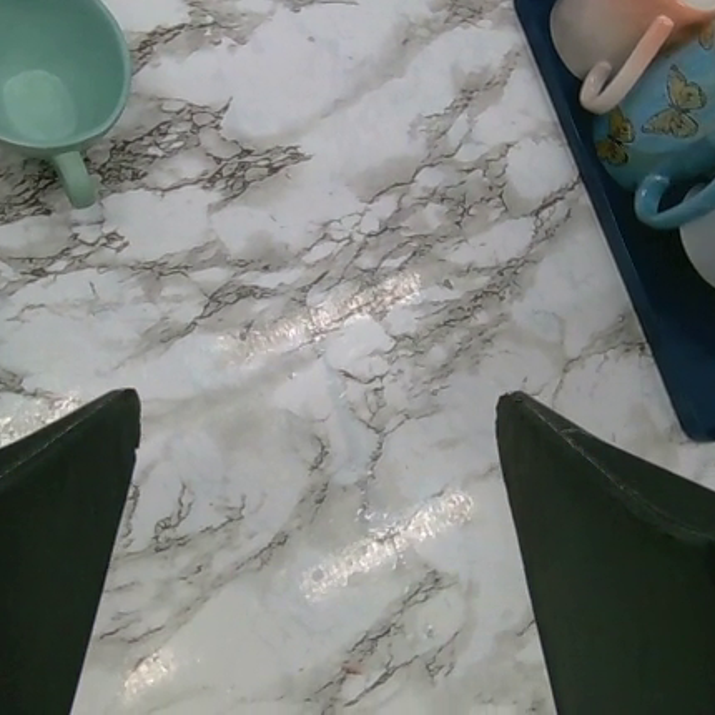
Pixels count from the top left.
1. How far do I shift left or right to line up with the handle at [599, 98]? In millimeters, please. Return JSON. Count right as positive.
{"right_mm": 186}
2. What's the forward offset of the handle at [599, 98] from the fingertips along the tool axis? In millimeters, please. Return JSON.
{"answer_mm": 330}
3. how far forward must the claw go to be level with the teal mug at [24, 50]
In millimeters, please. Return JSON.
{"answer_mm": 245}
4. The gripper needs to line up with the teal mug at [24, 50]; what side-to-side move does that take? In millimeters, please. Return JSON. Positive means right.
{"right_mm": -160}
